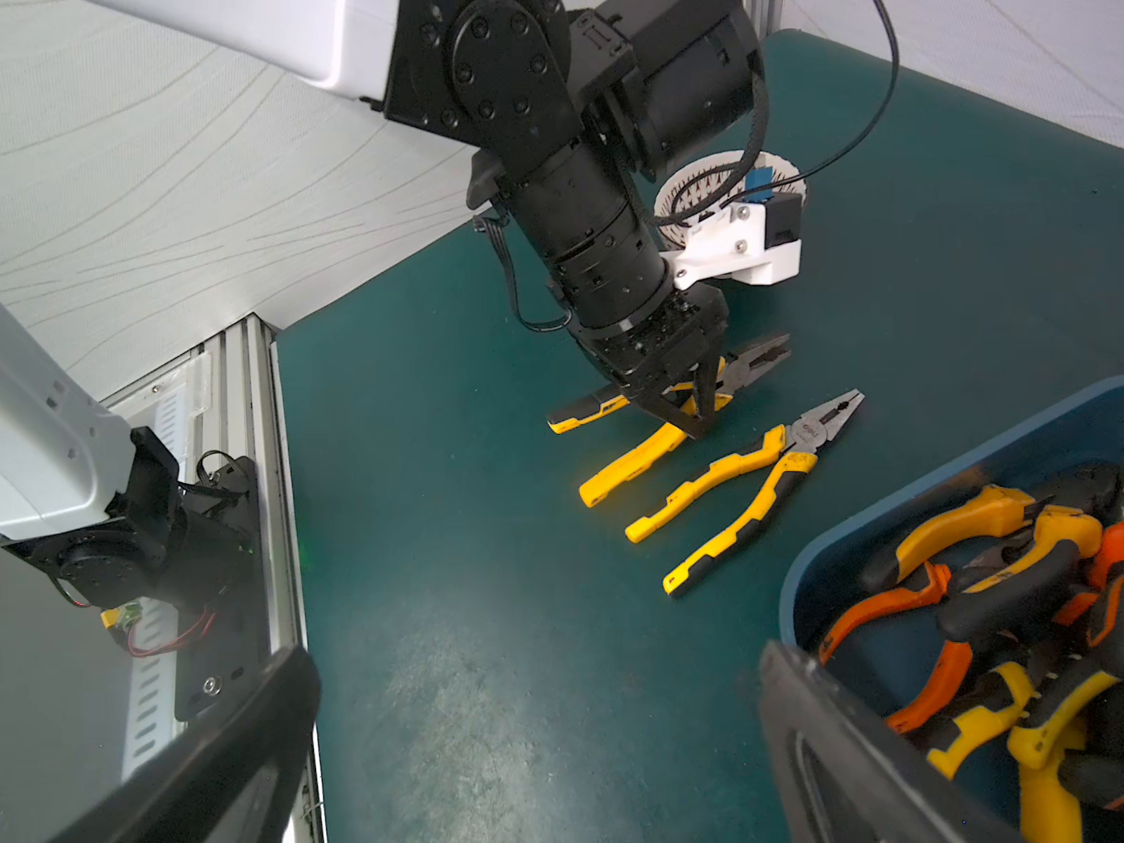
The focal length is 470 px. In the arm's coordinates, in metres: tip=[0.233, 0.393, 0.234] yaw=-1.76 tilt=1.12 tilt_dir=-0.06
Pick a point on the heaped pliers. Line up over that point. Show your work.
Heaped pliers: pixel (1034, 576)
Where the gripper would land: (626, 749)
Error right in the picture ~ 0.191 m
Error up in the picture ~ 0.055 m
Picture right, in the arm's axes = (cos(yaw), sin(yaw)) = (cos(-1.76), sin(-1.76)) = (-0.188, -0.982)
Picture up, in the arm's axes = (-sin(yaw), cos(yaw)) = (0.982, -0.188)
Move = error right * picture right + error up * picture up = 0.191 * (-0.188, -0.982) + 0.055 * (0.982, -0.188) = (0.018, -0.198) m
New position = tip + move = (0.233, 0.393) + (0.018, -0.198) = (0.251, 0.195) m
Length of the move = sqrt(0.018**2 + (-0.198)**2) = 0.199 m
Lined up to begin with (within 0.02 m)? 0.199 >= 0.02, so no
